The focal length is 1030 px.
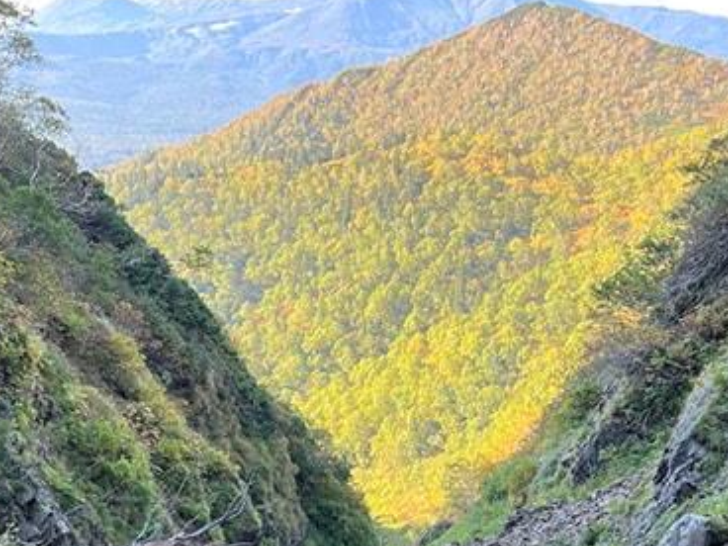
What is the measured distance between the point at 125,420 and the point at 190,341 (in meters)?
10.2

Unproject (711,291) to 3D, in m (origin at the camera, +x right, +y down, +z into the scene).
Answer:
(7.83, 0.56, 25.37)

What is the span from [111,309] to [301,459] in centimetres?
914

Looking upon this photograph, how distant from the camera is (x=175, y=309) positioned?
28.8m

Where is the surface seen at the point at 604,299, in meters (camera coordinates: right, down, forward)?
(6.30, 0.83, 29.10)

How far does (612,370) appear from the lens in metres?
29.8

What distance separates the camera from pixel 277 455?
91.6ft

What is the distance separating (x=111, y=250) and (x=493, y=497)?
15.0 metres

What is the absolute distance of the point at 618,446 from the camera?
81.1ft

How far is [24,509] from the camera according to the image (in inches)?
462

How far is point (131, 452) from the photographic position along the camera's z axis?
51.4ft

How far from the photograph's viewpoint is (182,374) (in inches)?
985

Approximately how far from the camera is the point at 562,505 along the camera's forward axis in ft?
77.8

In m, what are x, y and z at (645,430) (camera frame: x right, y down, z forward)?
(6.28, 3.64, 24.30)

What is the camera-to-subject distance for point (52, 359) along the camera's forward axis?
54.8ft
